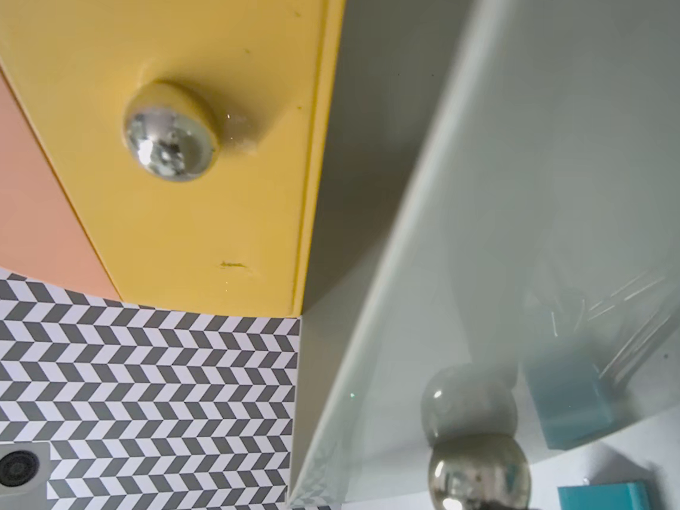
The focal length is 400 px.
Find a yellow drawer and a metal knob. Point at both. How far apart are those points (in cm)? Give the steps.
Yellow drawer: pixel (109, 8), depth ≈ 7.4 cm
Metal knob: pixel (169, 123), depth ≈ 8.6 cm
Offset in the image plane ≈ 1.6 cm
Depth offset = 8.6 - 7.4 = 1.2 cm
Distance = √(offset in the image plane² + depth offset²) = √(1.6² + 1.2²) = 2.0 cm
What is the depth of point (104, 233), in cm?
14.1
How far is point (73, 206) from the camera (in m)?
0.13
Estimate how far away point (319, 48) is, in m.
0.08
